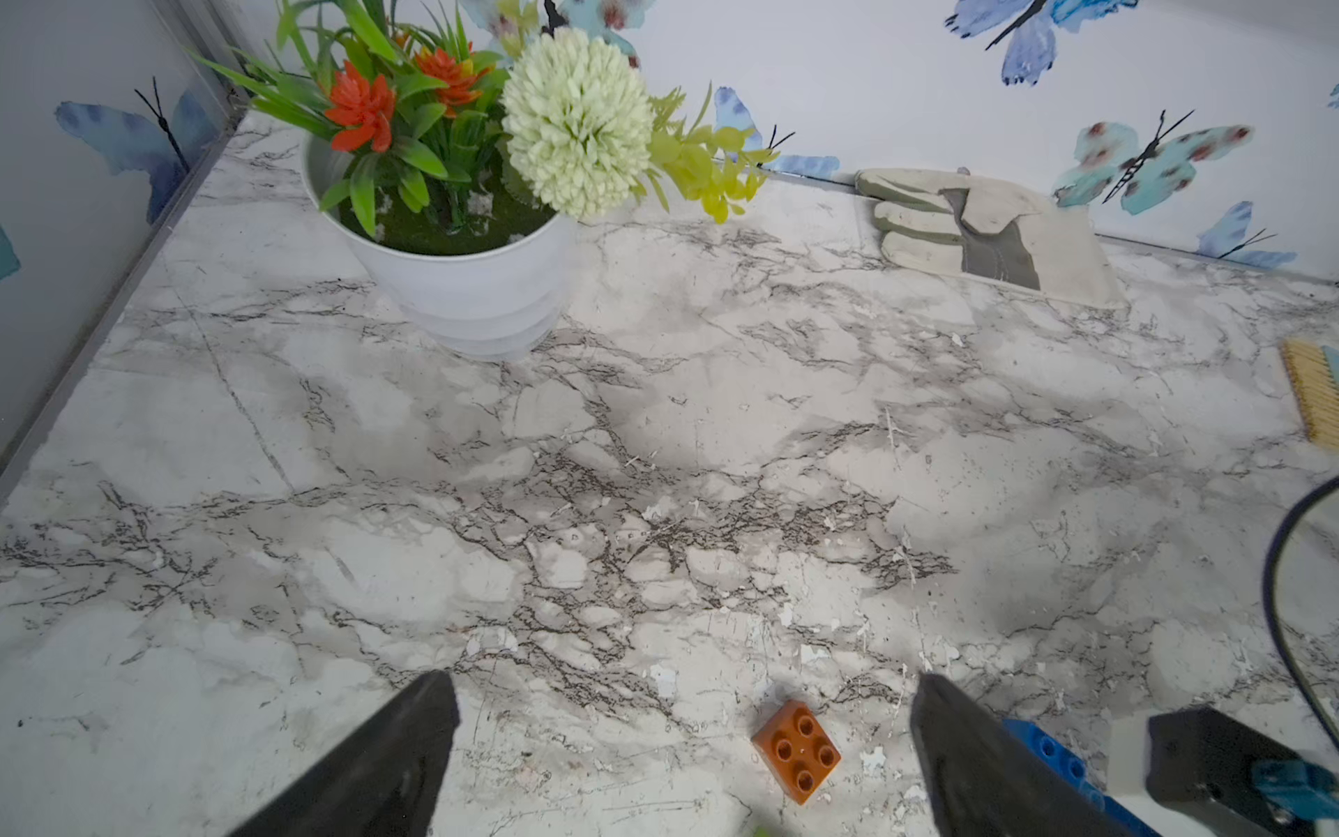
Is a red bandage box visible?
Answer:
No
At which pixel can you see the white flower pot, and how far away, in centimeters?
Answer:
(463, 298), 23.3 centimeters
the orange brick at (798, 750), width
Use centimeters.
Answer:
3.4 centimeters
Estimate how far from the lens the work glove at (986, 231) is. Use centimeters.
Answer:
43.6 centimeters
